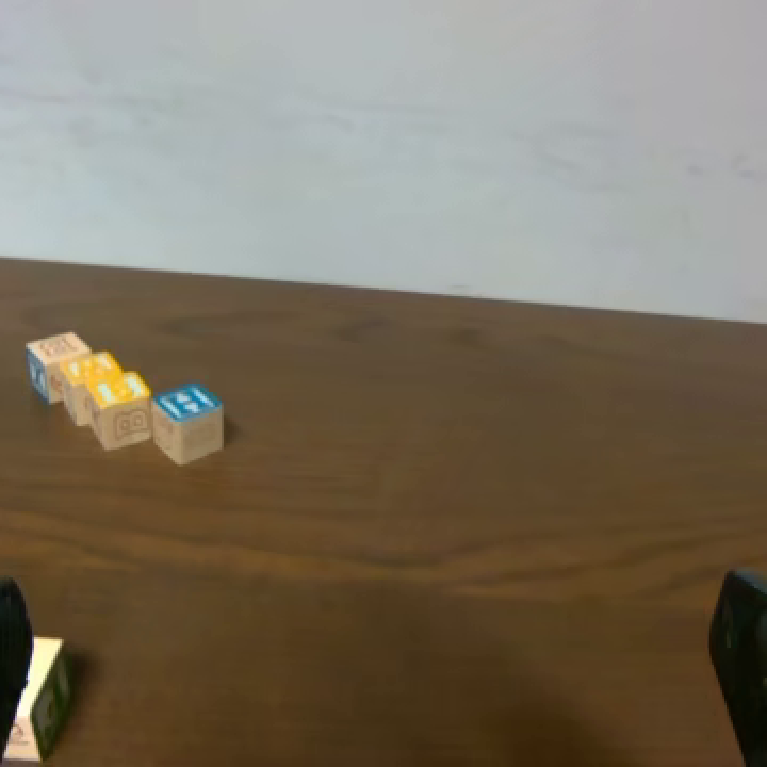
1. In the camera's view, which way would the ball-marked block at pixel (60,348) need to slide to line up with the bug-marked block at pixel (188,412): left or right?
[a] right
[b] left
a
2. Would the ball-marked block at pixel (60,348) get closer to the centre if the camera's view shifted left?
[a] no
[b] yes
b
